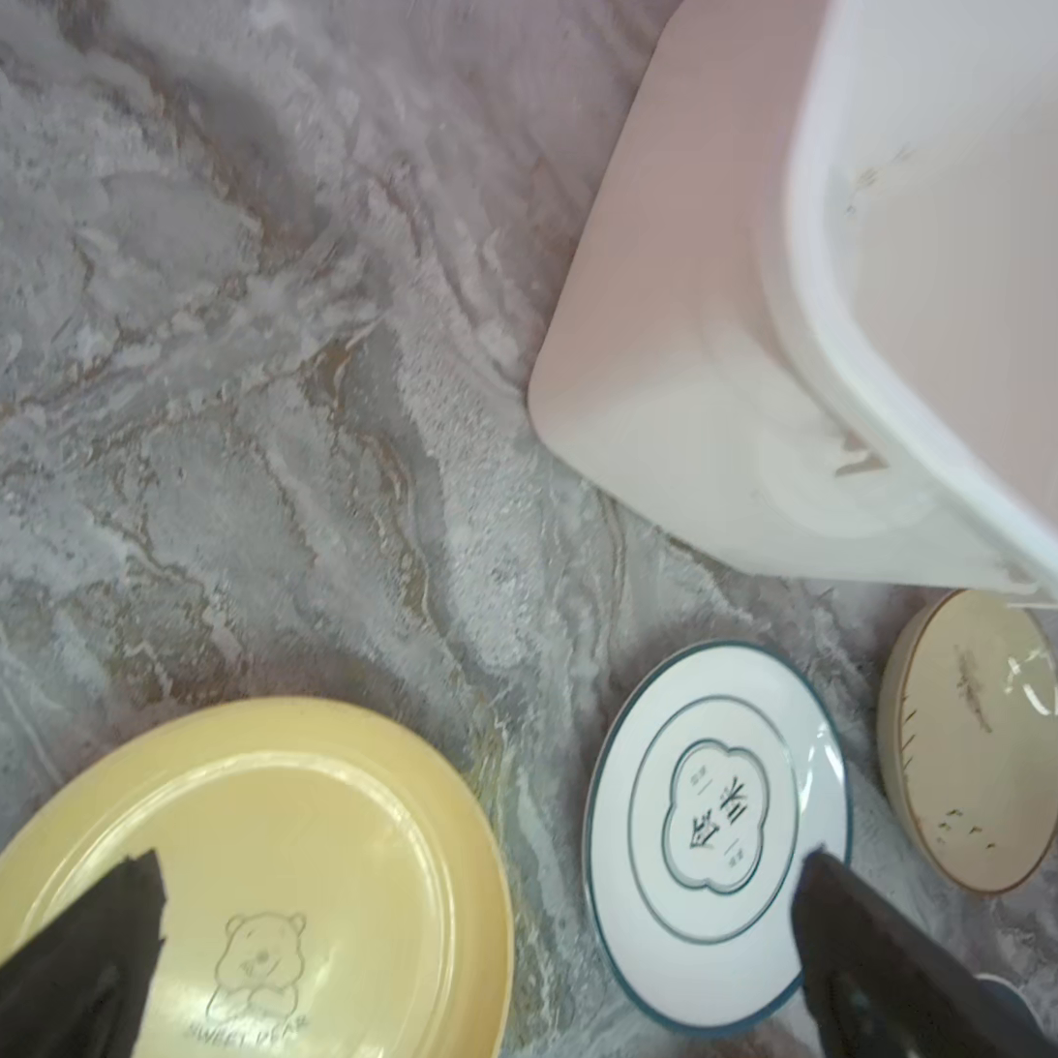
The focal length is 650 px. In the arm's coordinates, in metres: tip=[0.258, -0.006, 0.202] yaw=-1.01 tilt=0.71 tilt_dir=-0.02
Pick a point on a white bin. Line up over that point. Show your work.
White bin: at (874, 434)
Where the gripper would land: (286, 709)
Offset right in the image ≈ 0.123 m
Offset up in the image ≈ 0.079 m
Image right, in the arm's axes = (cos(yaw), sin(yaw)) = (cos(-1.01), sin(-1.01)) = (0.532, -0.847)
Image up, in the arm's axes = (-sin(yaw), cos(yaw)) = (0.847, 0.532)
Move = offset right × image right + offset up × image up = 0.123 × (0.532, -0.847) + 0.079 × (0.847, 0.532) = (0.132, -0.062) m
New position = tip + move = (0.258, -0.006) + (0.132, -0.062) = (0.390, -0.068) m
Length of the move = √(0.132² + (-0.062)²) = 0.146 m
Lined up to begin with (within 0.02 m)? 0.146 ≥ 0.02, so no
